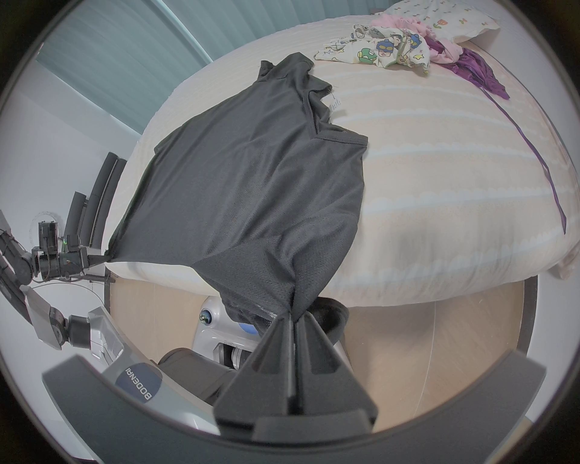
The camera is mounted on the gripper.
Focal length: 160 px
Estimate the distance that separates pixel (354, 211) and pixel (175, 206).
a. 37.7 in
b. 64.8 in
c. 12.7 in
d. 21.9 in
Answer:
c. 12.7 in
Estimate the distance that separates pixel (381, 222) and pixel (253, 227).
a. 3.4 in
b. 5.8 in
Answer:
b. 5.8 in
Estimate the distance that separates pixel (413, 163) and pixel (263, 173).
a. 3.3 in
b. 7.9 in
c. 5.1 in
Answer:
b. 7.9 in
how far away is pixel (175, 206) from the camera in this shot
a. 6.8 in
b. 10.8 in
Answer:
b. 10.8 in
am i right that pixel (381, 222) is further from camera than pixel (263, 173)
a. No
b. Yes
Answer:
a. No
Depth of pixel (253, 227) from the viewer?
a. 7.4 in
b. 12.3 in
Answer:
a. 7.4 in
